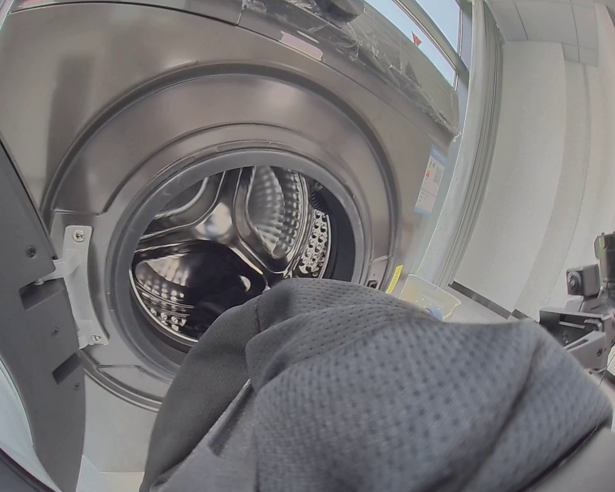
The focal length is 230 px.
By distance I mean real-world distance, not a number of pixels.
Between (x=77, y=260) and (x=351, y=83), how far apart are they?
31.0 cm

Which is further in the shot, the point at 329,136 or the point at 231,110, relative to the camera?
the point at 329,136

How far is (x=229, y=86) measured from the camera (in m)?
0.157

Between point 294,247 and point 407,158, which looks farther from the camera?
point 294,247

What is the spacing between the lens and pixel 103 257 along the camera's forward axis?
14.8 cm

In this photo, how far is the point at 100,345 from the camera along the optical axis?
16.5 cm

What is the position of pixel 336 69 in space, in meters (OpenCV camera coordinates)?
(0.032, -0.174, 0.190)

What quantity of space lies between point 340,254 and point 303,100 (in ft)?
0.705

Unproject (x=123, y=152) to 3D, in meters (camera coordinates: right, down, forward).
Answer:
(-0.141, -0.075, 0.134)

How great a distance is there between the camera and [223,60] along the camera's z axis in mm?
142

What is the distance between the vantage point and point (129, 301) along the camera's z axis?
0.566 ft

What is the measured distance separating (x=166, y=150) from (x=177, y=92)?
0.047 meters

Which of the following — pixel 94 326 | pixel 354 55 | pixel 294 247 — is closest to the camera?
pixel 94 326

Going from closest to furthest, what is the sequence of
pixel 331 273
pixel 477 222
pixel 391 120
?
pixel 391 120 < pixel 331 273 < pixel 477 222

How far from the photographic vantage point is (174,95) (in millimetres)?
137

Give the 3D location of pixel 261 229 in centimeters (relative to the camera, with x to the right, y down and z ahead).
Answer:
(-11.2, -4.2, 53.8)

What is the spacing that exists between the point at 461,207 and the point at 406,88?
173.1cm

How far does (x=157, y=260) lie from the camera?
1.417 feet

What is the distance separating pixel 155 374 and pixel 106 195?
0.700ft

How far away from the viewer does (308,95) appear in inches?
7.66

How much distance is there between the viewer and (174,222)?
0.417m

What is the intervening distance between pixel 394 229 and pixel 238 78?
28.1 centimetres

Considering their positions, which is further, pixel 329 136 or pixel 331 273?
pixel 331 273
